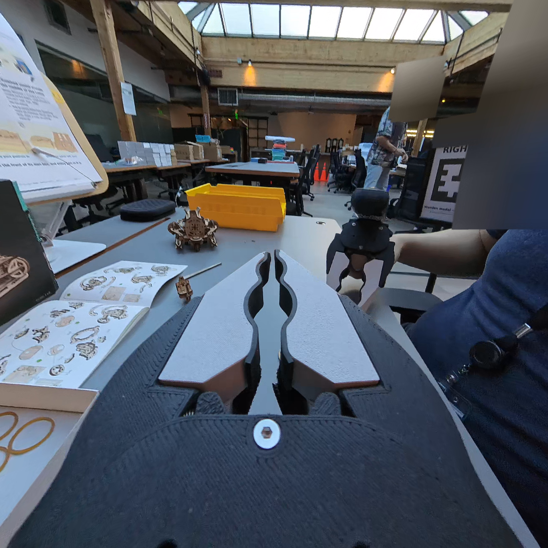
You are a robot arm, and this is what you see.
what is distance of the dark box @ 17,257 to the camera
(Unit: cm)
30.7 cm, roughly.

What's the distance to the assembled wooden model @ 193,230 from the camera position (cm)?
Roughly 53.4 cm.

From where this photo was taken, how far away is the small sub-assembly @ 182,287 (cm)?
The camera is 36.6 cm from the small sub-assembly @ 182,287.

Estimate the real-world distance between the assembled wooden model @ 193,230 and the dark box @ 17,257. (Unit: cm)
approx 28.6 cm

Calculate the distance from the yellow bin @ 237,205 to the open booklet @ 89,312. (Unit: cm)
Looks like 46.3 cm.

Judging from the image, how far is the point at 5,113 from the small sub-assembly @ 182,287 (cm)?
38.9 cm

